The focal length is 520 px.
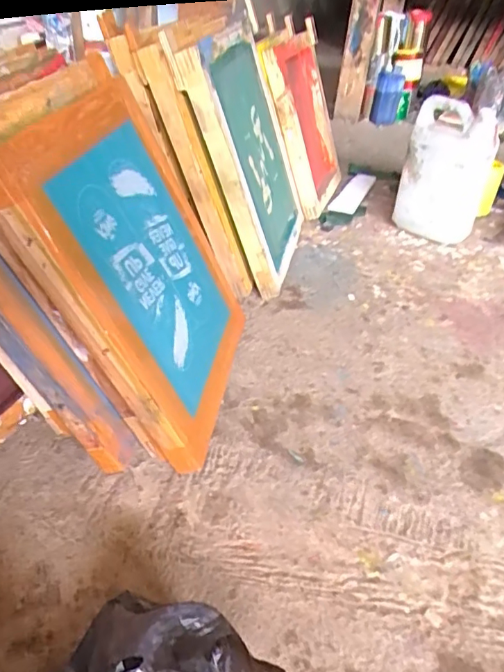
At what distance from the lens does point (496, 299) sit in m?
1.077

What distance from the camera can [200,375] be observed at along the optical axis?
2.420 ft

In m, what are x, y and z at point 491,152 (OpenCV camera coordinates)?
(0.513, -0.393, 1.107)

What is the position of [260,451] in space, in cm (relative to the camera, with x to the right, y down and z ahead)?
(1.3, 16.8, 75.2)

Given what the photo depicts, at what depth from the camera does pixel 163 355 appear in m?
0.674

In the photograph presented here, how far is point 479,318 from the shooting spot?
1.022 meters

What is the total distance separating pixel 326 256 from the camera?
118.6cm

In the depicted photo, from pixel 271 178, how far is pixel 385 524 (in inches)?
28.10

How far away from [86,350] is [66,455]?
188mm

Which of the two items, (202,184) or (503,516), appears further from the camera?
(202,184)

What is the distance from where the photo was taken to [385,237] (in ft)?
4.106

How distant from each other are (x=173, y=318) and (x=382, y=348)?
0.416 meters

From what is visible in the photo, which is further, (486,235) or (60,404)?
(486,235)

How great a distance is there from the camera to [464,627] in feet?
1.872

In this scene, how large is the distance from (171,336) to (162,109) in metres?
0.411

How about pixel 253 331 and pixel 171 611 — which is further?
pixel 253 331

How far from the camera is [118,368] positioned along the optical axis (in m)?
0.604

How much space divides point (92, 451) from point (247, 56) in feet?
2.584

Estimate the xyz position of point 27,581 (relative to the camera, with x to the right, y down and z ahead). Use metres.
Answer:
(-0.254, 0.277, 0.584)

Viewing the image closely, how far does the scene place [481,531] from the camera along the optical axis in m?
0.665

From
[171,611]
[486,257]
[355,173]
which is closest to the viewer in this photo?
[171,611]

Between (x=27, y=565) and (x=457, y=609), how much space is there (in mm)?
494

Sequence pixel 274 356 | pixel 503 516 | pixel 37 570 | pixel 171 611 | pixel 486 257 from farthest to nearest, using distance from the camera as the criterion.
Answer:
pixel 486 257 > pixel 274 356 > pixel 503 516 > pixel 37 570 > pixel 171 611
